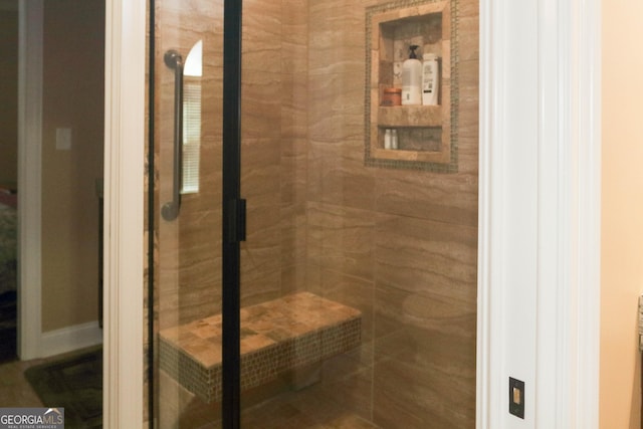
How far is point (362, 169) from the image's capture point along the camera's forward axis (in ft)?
6.70

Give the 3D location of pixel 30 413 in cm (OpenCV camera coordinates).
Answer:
(-122, 83, 230)

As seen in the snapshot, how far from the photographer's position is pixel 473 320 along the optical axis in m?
1.58

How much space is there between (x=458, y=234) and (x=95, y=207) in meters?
2.22

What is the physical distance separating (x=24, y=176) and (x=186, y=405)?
5.89ft

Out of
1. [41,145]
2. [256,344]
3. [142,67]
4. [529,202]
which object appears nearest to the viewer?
[529,202]

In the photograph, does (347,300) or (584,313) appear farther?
(347,300)

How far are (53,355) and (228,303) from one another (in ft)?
5.71

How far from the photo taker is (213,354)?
5.74ft

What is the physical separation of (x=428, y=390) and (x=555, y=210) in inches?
49.2

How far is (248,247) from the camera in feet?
5.98

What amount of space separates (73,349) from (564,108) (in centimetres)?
304

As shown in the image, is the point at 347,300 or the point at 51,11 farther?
the point at 51,11

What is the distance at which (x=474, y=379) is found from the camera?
1.56 meters

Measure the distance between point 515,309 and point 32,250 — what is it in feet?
9.27

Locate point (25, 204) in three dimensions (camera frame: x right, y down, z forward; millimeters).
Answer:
(-1556, -53, 2887)

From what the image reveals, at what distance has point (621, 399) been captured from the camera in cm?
96

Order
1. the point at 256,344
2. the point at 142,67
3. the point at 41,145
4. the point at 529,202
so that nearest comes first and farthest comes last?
the point at 529,202, the point at 142,67, the point at 256,344, the point at 41,145

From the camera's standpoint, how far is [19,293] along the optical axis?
2.95 meters

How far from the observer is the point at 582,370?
2.38ft

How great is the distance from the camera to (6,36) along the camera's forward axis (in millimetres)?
3215

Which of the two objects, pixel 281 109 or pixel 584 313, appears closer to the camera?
pixel 584 313

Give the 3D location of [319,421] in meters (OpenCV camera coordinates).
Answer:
(-0.01, 0.74, 1.98)
